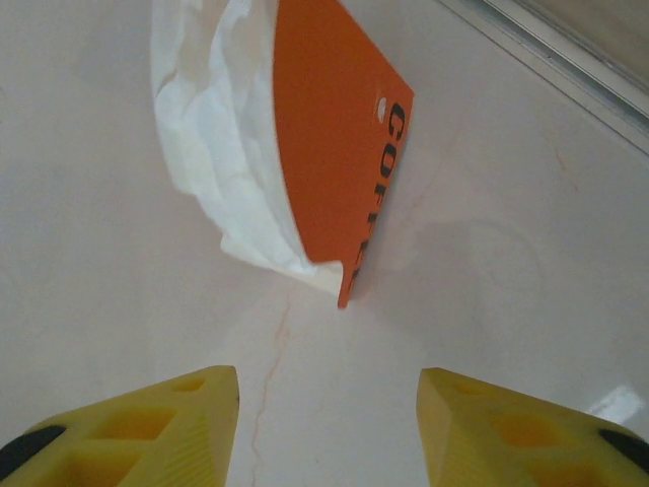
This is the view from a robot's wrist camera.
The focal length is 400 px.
Camera-to-point 80,397 range? 0.293 metres or so.
What is the distance between point 226,58 and point 326,127, measured point to point? Somewhere around 0.041 metres.
Tell me how far into the scene point 149,191 sits, measured from the camera. The depth is 0.276 metres.
please estimate depth for point 274,332 Estimated at 0.251 metres.
